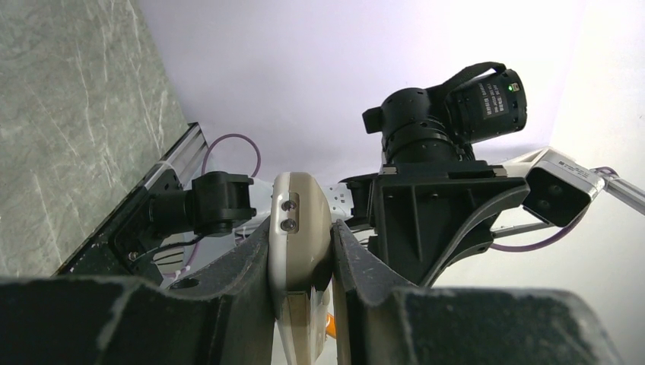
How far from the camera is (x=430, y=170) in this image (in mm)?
228

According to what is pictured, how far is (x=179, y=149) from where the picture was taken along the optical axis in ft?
2.035

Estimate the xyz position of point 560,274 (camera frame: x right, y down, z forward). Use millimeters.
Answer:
(839, 314, 1138)

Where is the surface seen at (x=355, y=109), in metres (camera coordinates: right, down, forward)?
(0.074, -0.163, 0.718)

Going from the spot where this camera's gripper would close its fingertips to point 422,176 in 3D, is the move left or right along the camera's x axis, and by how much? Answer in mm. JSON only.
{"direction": "right", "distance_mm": 75}

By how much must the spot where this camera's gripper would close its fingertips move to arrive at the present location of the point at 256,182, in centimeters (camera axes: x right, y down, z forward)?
(-8.9, -2.0, 33.5)

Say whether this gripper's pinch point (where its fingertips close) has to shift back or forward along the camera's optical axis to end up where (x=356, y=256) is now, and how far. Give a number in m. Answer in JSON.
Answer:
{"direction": "back", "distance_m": 0.052}

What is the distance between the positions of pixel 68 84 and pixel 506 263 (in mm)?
1253

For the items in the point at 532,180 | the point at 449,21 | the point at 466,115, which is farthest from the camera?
the point at 449,21

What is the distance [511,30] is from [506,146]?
0.966 ft

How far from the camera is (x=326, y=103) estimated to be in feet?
2.319

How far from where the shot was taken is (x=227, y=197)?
44.7 centimetres

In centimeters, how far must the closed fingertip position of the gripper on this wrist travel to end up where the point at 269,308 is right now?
4.9

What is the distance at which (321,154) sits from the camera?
30.24 inches

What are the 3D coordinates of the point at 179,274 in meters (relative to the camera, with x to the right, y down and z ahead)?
(-0.228, 0.143, 0.522)

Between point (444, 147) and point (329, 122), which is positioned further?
point (329, 122)

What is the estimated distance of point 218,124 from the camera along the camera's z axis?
721mm

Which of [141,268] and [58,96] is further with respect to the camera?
[141,268]

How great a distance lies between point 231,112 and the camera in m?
0.708

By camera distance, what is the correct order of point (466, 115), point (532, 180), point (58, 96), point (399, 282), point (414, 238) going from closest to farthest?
point (399, 282) → point (414, 238) → point (532, 180) → point (466, 115) → point (58, 96)

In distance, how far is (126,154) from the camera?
462 millimetres

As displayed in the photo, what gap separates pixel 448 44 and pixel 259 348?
0.718 m

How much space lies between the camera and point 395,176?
0.223m

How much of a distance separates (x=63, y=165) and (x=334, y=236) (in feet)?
1.215

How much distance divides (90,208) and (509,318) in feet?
1.484

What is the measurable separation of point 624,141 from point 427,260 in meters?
1.017

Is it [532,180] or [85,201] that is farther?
[85,201]
